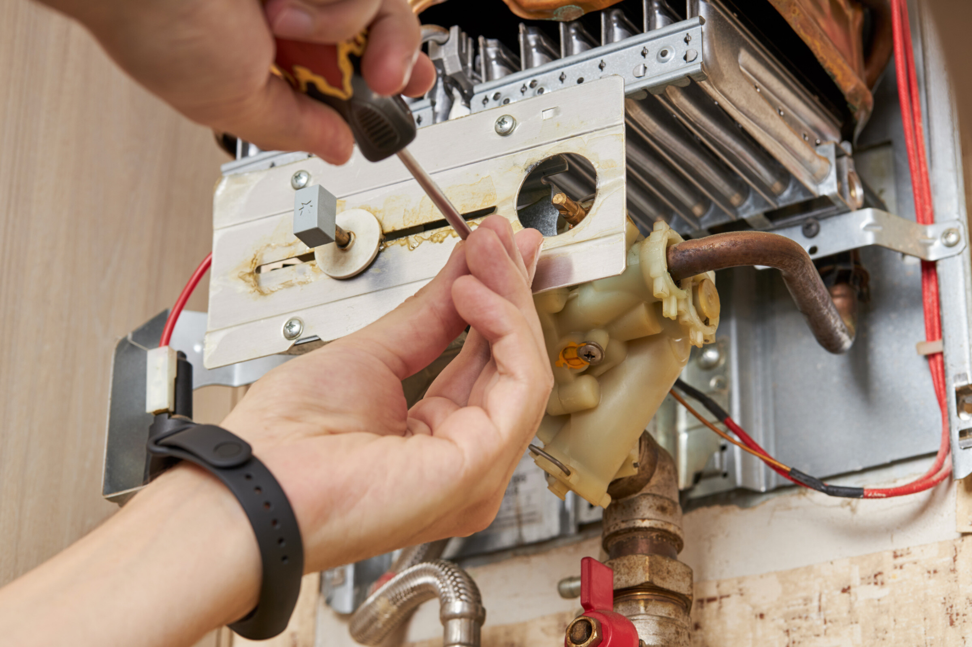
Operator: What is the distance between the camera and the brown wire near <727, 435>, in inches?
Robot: Approximately 28.2in.
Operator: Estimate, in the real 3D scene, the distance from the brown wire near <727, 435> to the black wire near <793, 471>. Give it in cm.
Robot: Approximately 3.7cm.
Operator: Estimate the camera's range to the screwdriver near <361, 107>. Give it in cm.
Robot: Approximately 50.9cm.
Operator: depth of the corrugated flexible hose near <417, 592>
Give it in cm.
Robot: Approximately 75.6cm.
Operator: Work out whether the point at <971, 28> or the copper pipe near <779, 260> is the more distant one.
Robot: The copper pipe near <779, 260>.
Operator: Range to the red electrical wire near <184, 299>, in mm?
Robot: Approximately 751mm.
